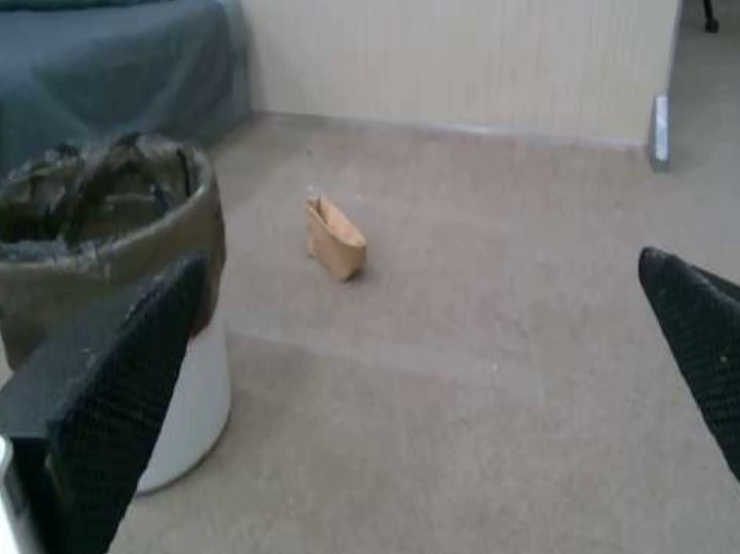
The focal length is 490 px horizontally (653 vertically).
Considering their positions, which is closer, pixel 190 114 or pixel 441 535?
pixel 441 535

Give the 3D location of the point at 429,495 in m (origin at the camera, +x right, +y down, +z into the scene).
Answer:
(0.073, 0.200, 0.607)

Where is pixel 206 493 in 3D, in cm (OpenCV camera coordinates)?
(-20.3, 20.2, 62.2)

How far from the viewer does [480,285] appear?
0.926 m

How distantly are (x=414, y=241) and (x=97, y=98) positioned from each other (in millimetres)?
737

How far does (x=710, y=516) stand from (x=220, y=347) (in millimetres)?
613

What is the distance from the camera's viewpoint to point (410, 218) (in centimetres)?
113.4

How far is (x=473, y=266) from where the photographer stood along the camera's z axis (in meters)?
0.981

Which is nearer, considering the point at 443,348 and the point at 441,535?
the point at 441,535

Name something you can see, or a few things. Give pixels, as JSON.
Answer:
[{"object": "bin", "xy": [97, 231]}]

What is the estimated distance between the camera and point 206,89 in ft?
4.789

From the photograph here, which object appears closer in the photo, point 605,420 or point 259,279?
point 605,420

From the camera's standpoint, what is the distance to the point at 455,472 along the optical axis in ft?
2.065

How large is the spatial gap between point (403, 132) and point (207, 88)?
1.979 feet

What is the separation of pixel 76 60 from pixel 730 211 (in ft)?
4.817

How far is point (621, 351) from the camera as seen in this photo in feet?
2.548

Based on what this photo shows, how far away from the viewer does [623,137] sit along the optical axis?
4.669 ft

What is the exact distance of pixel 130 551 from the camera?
1.874 ft
